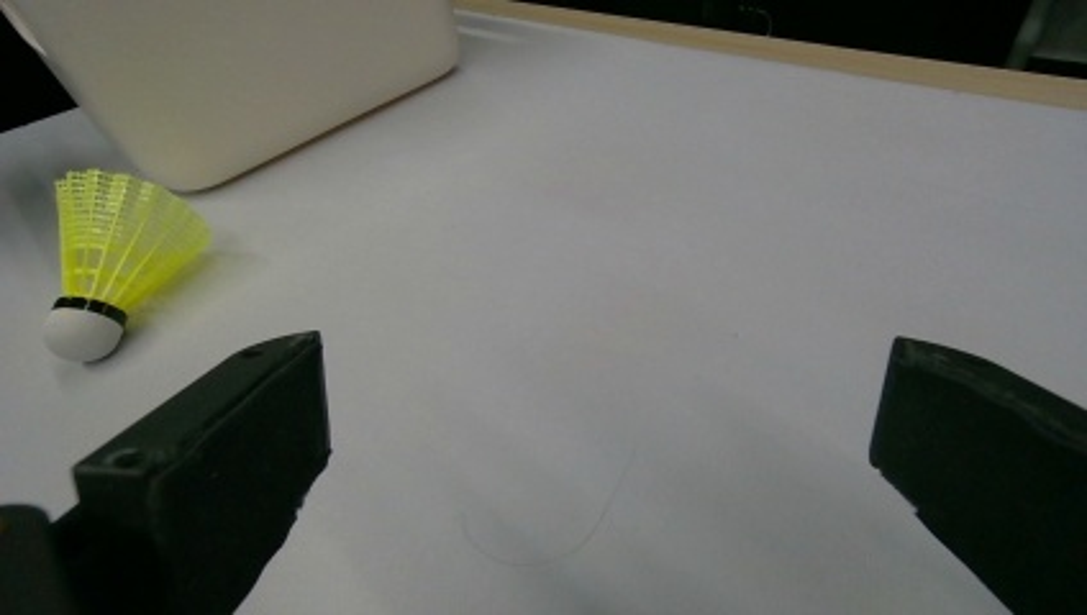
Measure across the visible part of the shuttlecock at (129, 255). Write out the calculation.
Physical size ~ 7.1 cm
Opposite edges: (122, 333), (136, 180)
Size in the image = sqrt((136 - 122)**2 + (333 - 180)**2) = 154 px
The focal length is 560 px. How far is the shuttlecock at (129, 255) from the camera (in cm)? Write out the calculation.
Depth = focal length * physical size / size in the image = 560 * 7.1 / 154 = 25.8 cm
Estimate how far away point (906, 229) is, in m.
0.234
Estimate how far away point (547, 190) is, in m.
0.300
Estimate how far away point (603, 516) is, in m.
0.164
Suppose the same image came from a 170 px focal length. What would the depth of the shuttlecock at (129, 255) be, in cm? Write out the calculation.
Depth = focal length * physical size / size in the image = 170 * 7.1 / 154 = 7.8 cm
